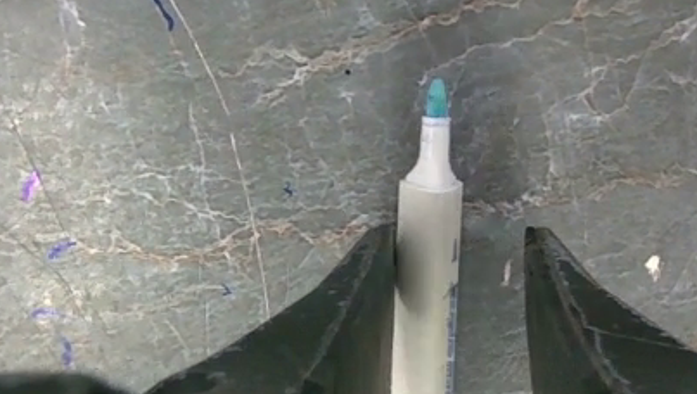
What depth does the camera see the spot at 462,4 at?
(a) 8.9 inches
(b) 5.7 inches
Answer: (b)
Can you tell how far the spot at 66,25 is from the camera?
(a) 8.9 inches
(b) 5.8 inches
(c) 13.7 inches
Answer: (b)
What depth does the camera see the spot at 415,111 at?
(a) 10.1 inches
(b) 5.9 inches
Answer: (b)
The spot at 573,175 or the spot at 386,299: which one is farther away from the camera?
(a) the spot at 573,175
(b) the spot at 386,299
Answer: (a)
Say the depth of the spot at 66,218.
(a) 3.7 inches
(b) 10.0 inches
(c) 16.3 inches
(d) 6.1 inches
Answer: (d)
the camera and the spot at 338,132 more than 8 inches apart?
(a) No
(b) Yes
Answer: (a)
